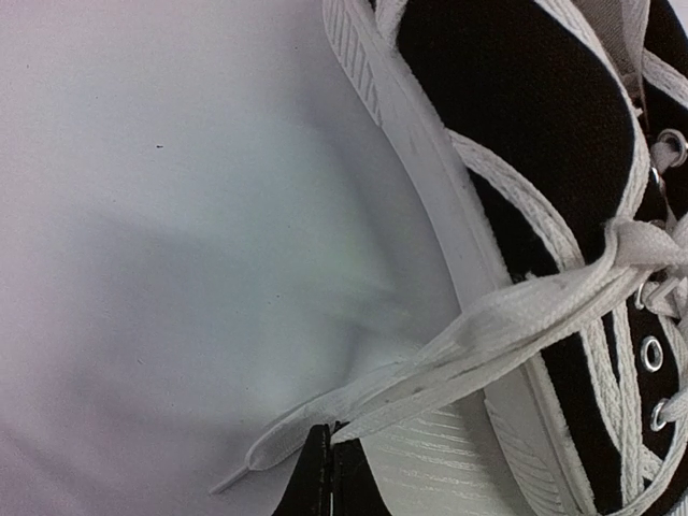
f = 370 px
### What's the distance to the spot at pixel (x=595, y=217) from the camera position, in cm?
I'd say 6.4 cm.

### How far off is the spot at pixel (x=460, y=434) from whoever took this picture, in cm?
Roughly 9.6 cm from the viewpoint.

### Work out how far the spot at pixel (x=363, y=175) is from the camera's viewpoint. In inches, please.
Maybe 4.3 in.

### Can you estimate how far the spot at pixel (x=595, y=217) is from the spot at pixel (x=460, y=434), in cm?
That's roughly 7.2 cm.

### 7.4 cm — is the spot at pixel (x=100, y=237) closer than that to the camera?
no

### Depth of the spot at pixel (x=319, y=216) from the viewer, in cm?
10.7 cm, roughly.

